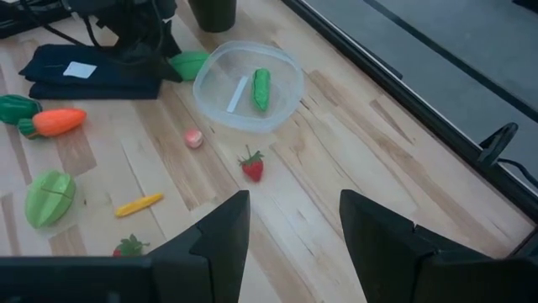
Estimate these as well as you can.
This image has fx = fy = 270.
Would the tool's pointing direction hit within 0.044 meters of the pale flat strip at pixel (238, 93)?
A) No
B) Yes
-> A
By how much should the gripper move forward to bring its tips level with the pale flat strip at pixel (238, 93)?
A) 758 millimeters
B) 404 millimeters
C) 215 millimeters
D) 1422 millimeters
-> B
